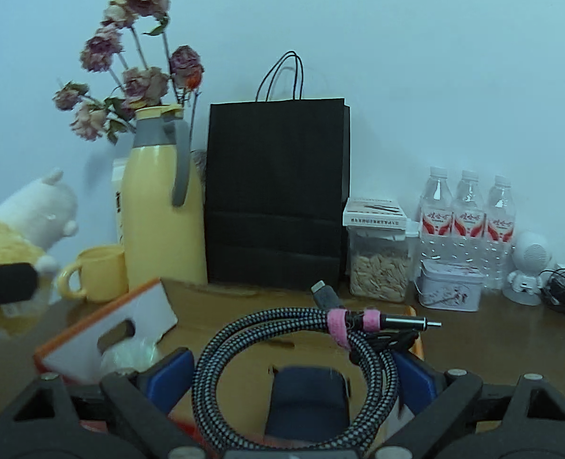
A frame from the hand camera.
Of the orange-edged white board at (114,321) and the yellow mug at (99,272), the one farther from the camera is the yellow mug.
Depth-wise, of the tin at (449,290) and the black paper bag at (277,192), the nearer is the tin.
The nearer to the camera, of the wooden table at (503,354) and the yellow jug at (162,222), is the wooden table.
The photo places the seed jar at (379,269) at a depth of 54.7 cm.
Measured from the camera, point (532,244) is 51.9 cm away.
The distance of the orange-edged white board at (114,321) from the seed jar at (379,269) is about 39.7 cm.
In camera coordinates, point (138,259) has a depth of 51.9 cm.
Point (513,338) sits 41.6 cm from the camera.
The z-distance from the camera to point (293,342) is 41.5 cm.
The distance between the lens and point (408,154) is 62.0 cm.
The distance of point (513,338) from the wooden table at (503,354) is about 6.2 cm.
